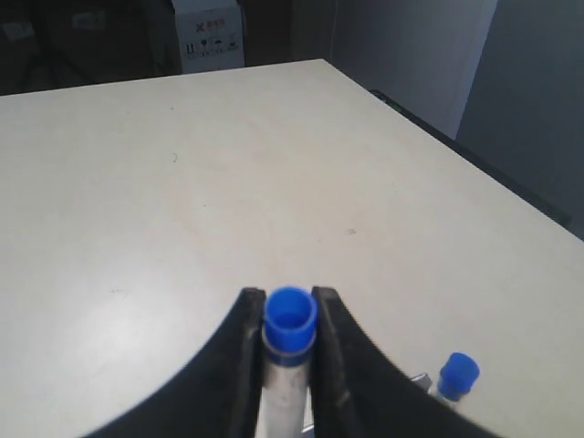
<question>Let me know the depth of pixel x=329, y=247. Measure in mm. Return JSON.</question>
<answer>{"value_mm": 394}</answer>
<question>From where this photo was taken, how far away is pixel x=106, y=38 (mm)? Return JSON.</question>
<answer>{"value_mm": 1518}</answer>
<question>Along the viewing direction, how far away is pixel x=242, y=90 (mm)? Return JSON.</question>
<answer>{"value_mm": 648}</answer>
